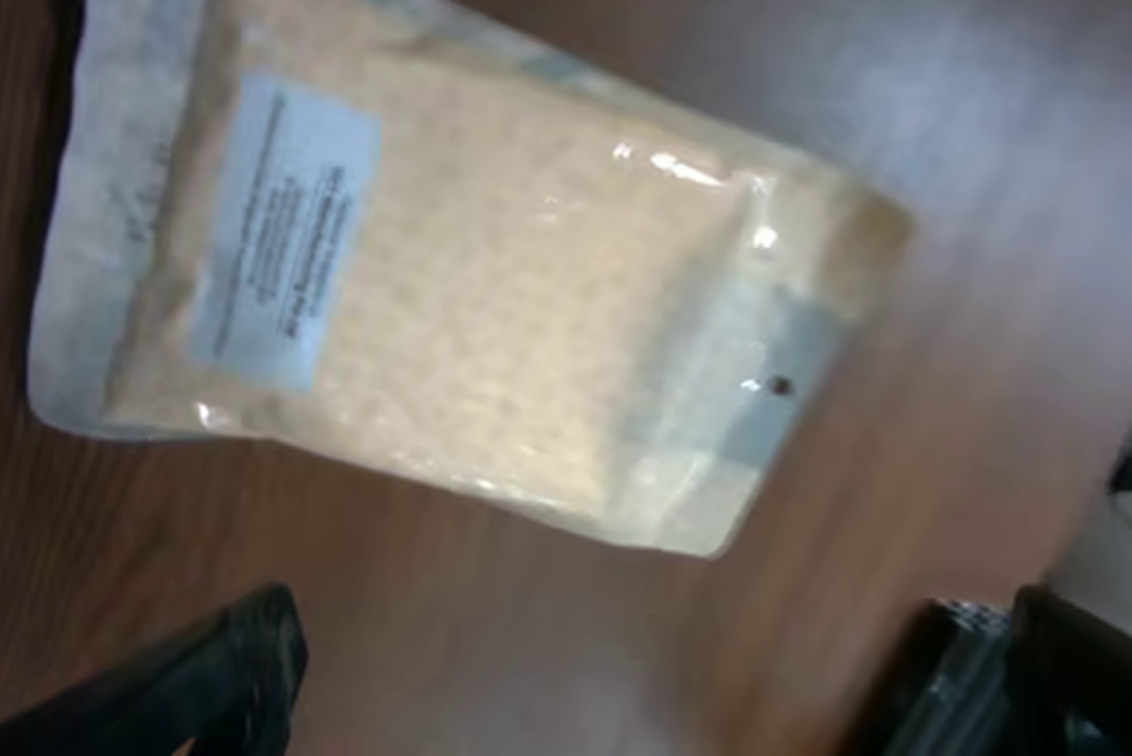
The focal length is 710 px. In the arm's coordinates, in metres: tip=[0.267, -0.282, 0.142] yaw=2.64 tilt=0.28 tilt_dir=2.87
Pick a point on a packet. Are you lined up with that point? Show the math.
Packet: at (478, 277)
Where the gripper would land: (534, 318)
Offset right in the picture: about -0.015 m
Offset up in the picture: about 0.016 m
Picture right, in the arm's axes = (cos(yaw), sin(yaw)) = (cos(2.64), sin(2.64)) = (-0.877, 0.481)
Picture up, in the arm's axes = (-sin(yaw), cos(yaw)) = (-0.481, -0.877)
Move = offset right * picture right + offset up * picture up = -0.015 * (-0.877, 0.481) + 0.016 * (-0.481, -0.877) = (0.005, -0.021) m
New position = tip + move = (0.267, -0.282) + (0.005, -0.021) = (0.272, -0.303) m
Length of the move = sqrt(0.005^2 + (-0.021)^2) = 0.022 m
Lined up (within 0.02 m)? 0.022 >= 0.02, so no
